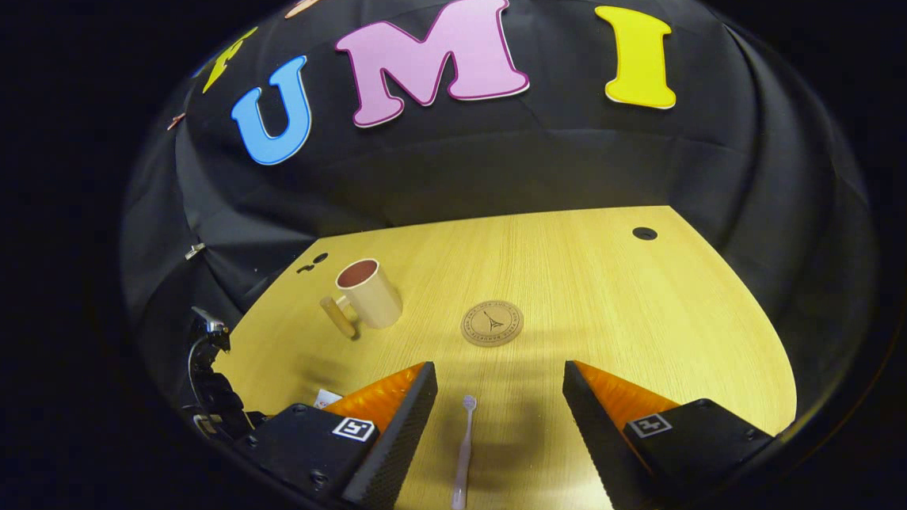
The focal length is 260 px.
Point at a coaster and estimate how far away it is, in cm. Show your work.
Location: (492, 321)
Edge pixels: (461, 323), (522, 323)
Size in the image = 522 − 461 = 61 px
Real size ≈ 8.4 cm
Distance = focal length × real size ÷ size in the image = 260 × 8.4 ÷ 61 = 35.8 cm
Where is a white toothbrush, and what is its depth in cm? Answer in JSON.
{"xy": [467, 401], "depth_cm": 24.0}
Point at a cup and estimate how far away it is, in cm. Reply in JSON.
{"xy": [369, 291], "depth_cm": 33.2}
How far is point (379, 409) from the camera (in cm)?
8.9
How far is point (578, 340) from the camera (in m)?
0.285
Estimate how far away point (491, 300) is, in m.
0.374
